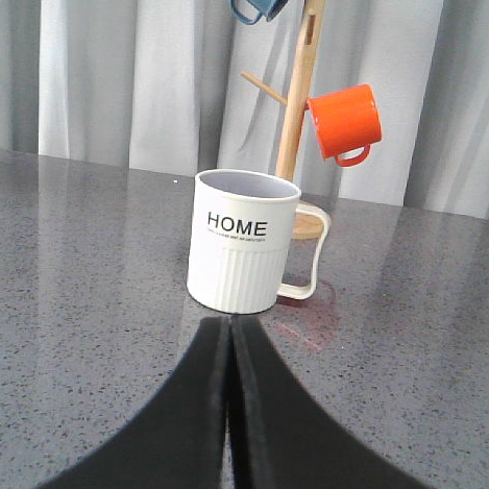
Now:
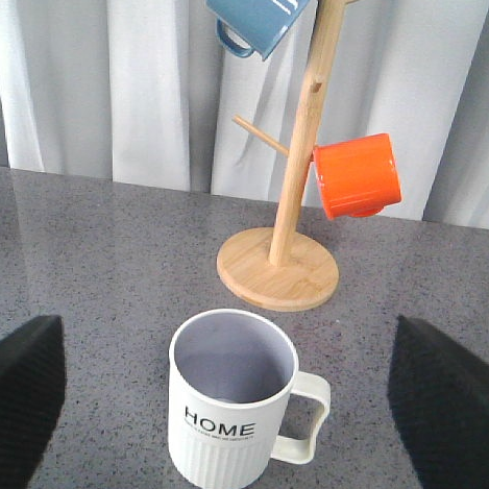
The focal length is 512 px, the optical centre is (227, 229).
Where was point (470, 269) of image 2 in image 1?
[447, 231]
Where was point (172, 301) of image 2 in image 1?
[185, 225]
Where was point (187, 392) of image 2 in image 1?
[210, 196]
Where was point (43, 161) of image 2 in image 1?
[69, 147]
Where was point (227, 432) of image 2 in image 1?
[244, 229]
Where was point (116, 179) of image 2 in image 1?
[132, 166]
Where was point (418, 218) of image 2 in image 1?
[399, 204]
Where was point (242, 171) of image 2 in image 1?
[244, 158]
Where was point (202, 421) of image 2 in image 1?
[223, 221]
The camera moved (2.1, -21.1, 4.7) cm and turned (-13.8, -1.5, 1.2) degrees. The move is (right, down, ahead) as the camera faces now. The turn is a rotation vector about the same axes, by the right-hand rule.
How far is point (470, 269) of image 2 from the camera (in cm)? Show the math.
Same point in image 1: (447, 231)
Lens distortion: small
Without the rotation = (447, 231) rotated by (13.8, 1.5, -1.2) degrees = (469, 100)
Shift in y = 100 − 269 = -169 px
Pixels from centre = 100 − 229 = -129 px
Depth = (focal length × move down − pixels from centre × move ahead) / shift = (512 × (-21.1) − (-129) × 4.7) / (-169) = (-10803.2 − (-606.3)) / (-169) = -10196.9 / (-169) = 60.3 cm
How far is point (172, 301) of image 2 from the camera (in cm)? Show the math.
Same point in image 1: (185, 225)
Lens distortion: small
Without the rotation = (185, 225) rotated by (13.8, 1.5, -1.2) degrees = (196, 100)
Shift in y = 100 − 301 = -201 px
Pixels from centre = 100 − 229 = -129 px
Depth = (focal length × move down − pixels from centre × move ahead) / shift = (512 × (-21.1) − (-129) × 4.7) / (-201) = (-10803.2 − (-606.3)) / (-201) = -10196.9 / (-201) = 50.7 cm
